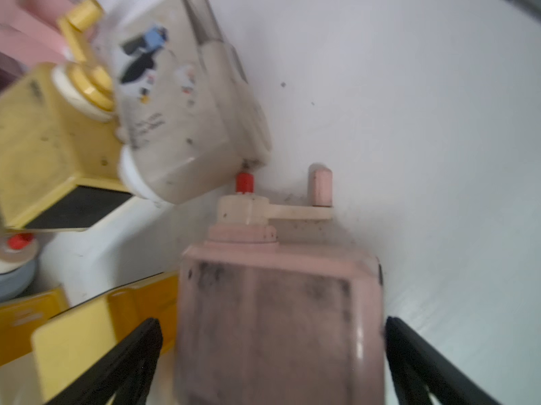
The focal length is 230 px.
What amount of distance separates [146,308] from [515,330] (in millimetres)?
179

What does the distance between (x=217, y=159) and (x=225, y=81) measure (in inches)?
1.28

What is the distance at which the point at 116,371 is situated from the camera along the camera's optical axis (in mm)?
71

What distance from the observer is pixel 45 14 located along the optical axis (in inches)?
5.70

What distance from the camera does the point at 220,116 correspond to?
103 mm

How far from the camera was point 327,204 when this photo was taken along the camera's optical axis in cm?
12.9

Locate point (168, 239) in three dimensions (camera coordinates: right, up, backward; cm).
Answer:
(-6.8, -2.3, -15.3)

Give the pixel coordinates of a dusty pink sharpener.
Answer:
(276,315)

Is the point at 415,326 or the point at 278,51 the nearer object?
the point at 415,326

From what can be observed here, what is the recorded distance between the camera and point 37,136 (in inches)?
4.77

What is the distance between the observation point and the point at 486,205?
0.114 m

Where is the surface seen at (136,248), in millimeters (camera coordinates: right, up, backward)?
(-92, -30, -158)

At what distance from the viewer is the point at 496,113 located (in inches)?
4.57

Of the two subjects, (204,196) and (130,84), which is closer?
(130,84)

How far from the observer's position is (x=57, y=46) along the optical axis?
155mm

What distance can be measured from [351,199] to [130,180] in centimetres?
11.9

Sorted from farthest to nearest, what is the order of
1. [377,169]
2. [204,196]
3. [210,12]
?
[204,196] → [377,169] → [210,12]

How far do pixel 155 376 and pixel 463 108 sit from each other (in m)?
0.234

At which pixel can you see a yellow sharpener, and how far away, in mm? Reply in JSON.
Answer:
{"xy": [41, 147], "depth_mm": 120}

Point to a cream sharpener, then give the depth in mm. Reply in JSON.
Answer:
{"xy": [175, 122], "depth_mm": 106}
